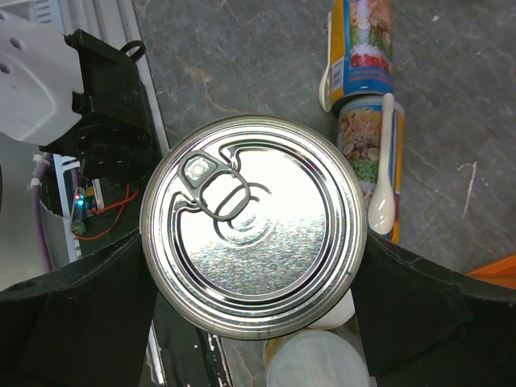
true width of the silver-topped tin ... 0.082 m.
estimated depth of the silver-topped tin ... 0.118 m.
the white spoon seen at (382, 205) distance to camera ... 0.273 m.
